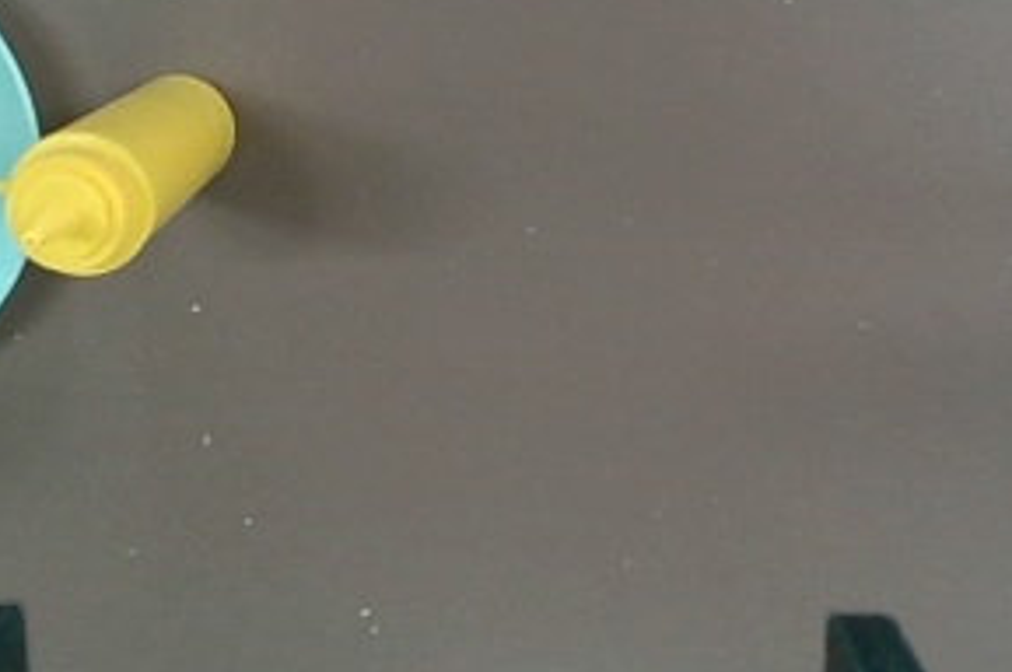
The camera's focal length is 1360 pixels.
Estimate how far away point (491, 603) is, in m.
0.61
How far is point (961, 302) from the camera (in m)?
0.58
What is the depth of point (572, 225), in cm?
57.7
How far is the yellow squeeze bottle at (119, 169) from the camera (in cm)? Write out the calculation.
Physical size ≈ 4.4 cm
Edge pixels: (73, 123), (169, 220)
Size in pixels = sqrt((169 - 73)^2 + (220 - 123)^2) = 136 px
Distance from the camera = focal length * physical size / size in pixels = 1360 * 4.4 / 136 = 44.0 cm
